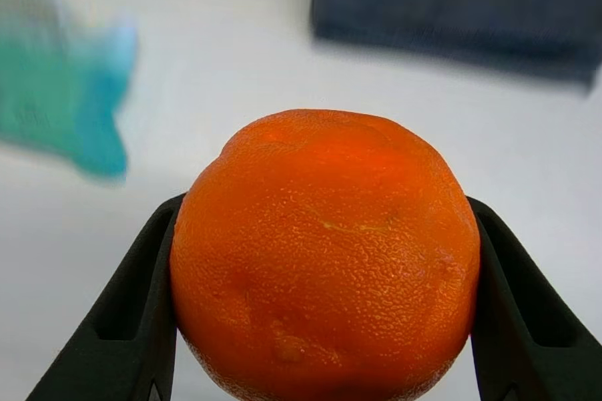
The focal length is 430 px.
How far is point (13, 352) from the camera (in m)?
0.255
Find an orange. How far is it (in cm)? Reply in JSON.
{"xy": [324, 260], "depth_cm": 7.8}
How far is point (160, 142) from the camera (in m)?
0.264
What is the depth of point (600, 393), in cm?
7.1
